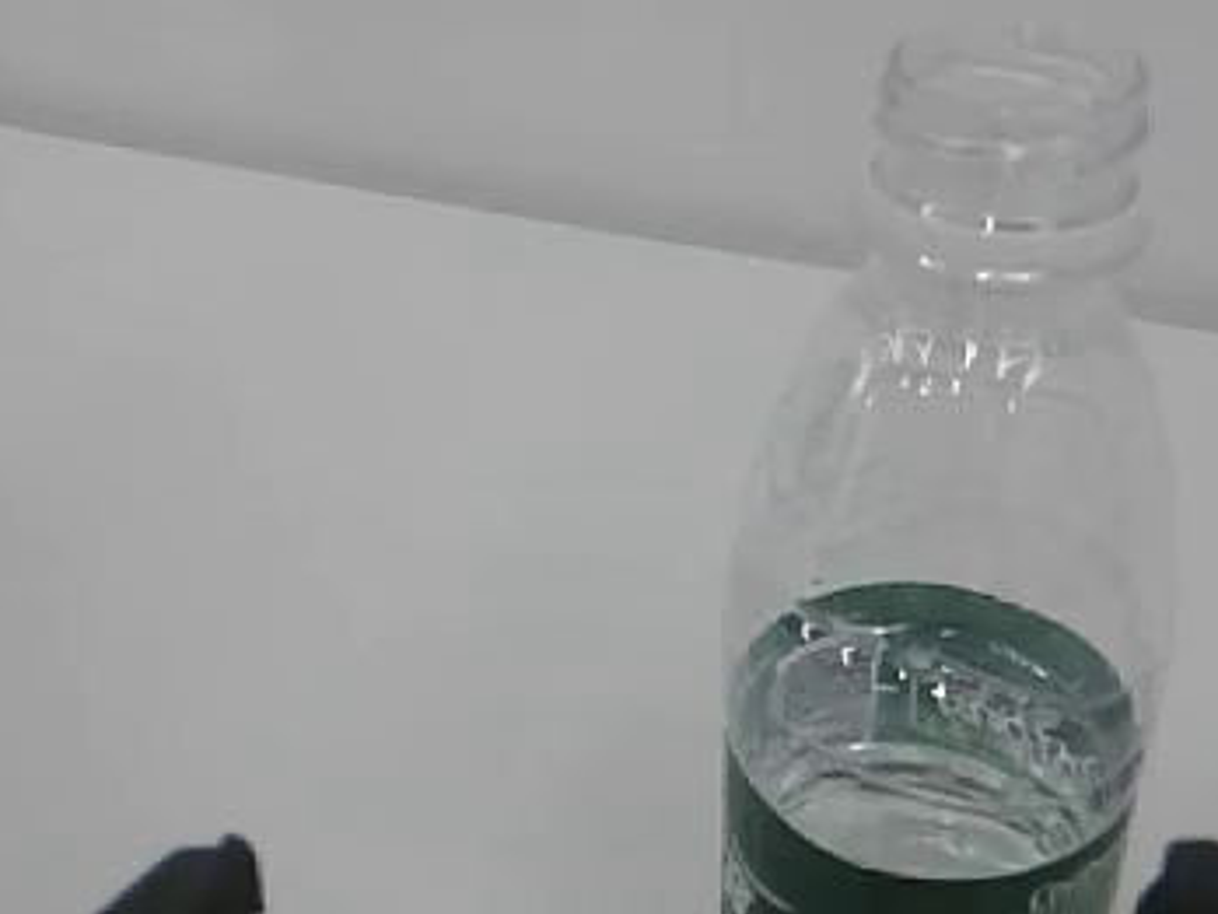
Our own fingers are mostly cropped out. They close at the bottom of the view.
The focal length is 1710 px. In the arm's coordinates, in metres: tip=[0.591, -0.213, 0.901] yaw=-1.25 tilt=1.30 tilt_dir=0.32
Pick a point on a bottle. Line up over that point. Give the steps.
Bottle: pixel (957, 817)
Where the gripper would land: below the picture
Offset right in the picture: about 0.036 m
Offset up in the picture: about 0.065 m
Picture right, in the arm's axes = (cos(yaw), sin(yaw)) = (cos(-1.25), sin(-1.25)) = (0.315, -0.949)
Picture up, in the arm's axes = (-sin(yaw), cos(yaw)) = (0.949, 0.315)
Move = offset right * picture right + offset up * picture up = 0.036 * (0.315, -0.949) + 0.065 * (0.949, 0.315) = (0.073, -0.014) m
Target = tip + move = (0.591, -0.213) + (0.073, -0.014) = (0.664, -0.227) m
Distance to move = sqrt(0.073^2 + (-0.014)^2) = 0.074 m
Lined up already (within 0.02 m)? 0.074 >= 0.02, so no
